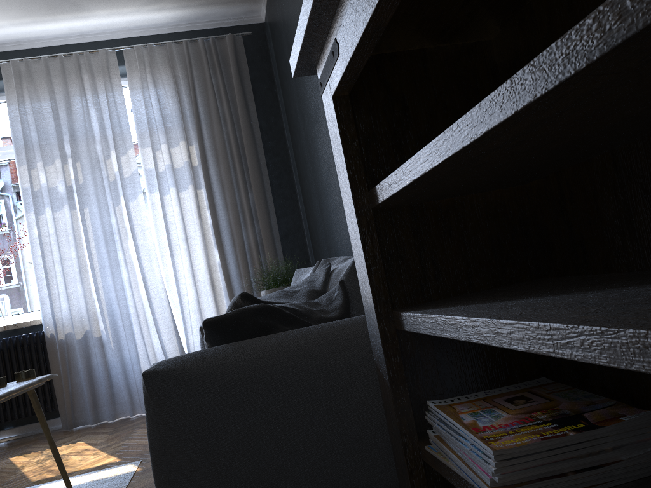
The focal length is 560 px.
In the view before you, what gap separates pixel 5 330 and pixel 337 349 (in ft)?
12.7

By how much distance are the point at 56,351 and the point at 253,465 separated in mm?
3524

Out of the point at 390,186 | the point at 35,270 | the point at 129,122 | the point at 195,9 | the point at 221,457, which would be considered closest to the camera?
the point at 390,186

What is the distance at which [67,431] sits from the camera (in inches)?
159

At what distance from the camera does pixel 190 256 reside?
430cm

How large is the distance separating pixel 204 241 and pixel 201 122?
93 centimetres

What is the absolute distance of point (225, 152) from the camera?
4.39 metres

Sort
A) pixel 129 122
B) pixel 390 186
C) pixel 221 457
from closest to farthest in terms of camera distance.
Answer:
1. pixel 390 186
2. pixel 221 457
3. pixel 129 122

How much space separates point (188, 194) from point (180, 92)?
802 millimetres

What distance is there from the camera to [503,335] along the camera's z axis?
63 cm

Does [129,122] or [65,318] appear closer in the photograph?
[65,318]

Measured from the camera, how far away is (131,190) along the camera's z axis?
14.0ft

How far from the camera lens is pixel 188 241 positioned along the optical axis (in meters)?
4.30

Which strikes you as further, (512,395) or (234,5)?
(234,5)

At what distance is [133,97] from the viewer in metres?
4.37

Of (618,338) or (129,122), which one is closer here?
(618,338)

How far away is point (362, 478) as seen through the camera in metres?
1.17

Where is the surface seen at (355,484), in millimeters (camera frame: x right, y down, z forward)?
(61, 479, 1167)

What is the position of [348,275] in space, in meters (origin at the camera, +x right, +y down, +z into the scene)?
(0.06, 0.06, 1.57)

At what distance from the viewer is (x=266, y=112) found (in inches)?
185

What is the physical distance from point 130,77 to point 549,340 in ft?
14.6

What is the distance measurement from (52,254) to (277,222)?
1.71 m

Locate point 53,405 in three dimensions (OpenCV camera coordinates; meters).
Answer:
(-2.00, 1.12, 4.14)
